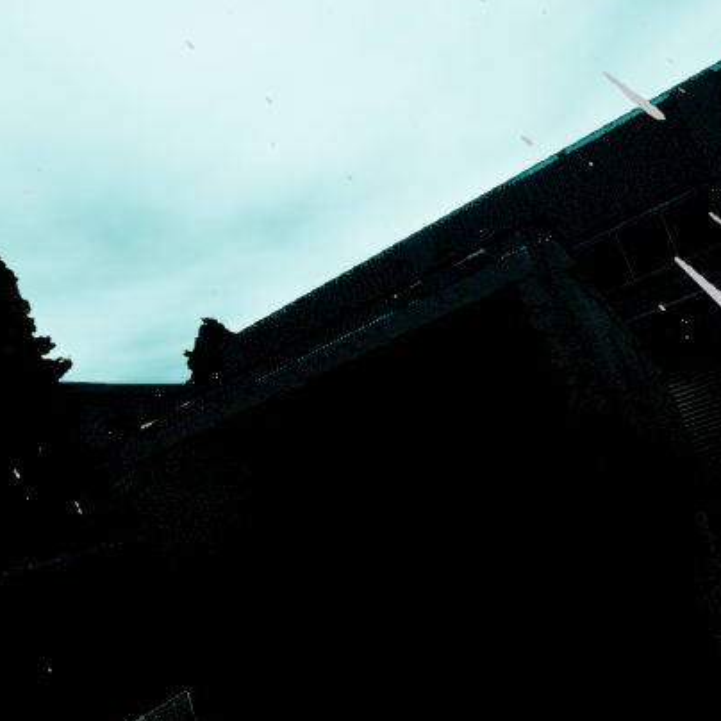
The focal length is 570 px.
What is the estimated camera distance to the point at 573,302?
6.59 ft

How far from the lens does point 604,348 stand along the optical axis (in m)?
2.25

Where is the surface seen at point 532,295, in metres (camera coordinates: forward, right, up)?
(2.01, 0.62, 0.22)

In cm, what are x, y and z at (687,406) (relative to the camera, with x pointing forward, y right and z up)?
(1425, 854, -122)

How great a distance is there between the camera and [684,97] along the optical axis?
14411 millimetres

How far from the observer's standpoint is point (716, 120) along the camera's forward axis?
14013mm

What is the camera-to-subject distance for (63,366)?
24088 millimetres

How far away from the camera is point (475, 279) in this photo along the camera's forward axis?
2113mm

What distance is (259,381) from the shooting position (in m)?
2.60

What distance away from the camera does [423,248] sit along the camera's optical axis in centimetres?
1777
